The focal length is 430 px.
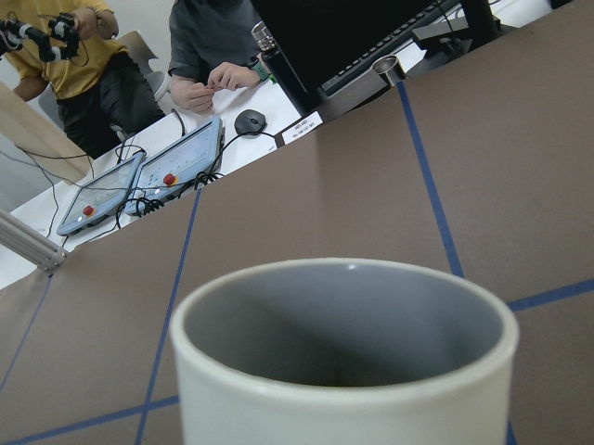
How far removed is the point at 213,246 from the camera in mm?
665

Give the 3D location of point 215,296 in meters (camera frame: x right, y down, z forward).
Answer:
(-0.025, 0.023, 0.131)

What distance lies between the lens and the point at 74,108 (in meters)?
1.871

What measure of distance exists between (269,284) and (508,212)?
1.166ft

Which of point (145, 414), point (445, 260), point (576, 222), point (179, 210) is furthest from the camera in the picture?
point (179, 210)

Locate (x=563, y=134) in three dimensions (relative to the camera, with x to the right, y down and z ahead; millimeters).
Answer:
(275, -89, 443)

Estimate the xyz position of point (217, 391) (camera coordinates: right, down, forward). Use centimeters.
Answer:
(-1.7, 3.7, 9.3)

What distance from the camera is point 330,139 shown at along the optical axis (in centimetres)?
66.7

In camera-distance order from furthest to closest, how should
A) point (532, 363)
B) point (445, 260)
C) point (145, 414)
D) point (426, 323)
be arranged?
point (145, 414) → point (445, 260) → point (532, 363) → point (426, 323)

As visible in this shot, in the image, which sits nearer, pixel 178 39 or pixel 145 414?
pixel 145 414

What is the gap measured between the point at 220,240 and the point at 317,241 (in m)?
0.187

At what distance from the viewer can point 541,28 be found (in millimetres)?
560

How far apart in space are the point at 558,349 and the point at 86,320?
2.291ft

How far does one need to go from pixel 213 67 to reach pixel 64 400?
3.587 ft

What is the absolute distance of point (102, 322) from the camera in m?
0.706

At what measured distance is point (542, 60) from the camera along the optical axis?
0.525 metres

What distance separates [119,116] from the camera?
5.641ft

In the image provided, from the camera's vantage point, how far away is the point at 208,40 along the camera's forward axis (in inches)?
53.98

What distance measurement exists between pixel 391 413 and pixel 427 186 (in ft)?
1.457

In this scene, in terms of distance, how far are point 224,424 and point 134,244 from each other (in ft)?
2.548

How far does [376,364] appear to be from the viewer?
14.8 centimetres

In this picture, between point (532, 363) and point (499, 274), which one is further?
point (499, 274)

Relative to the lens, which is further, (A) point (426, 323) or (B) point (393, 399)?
(A) point (426, 323)
